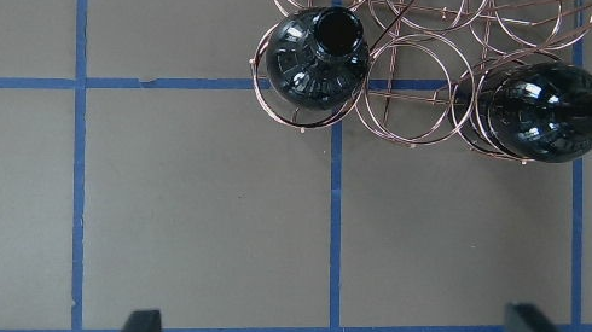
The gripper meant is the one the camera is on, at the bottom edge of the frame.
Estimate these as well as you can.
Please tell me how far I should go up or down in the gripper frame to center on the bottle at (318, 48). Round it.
up: 0.08 meters

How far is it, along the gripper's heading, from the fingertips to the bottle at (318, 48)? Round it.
0.13 meters

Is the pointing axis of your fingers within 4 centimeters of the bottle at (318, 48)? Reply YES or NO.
NO

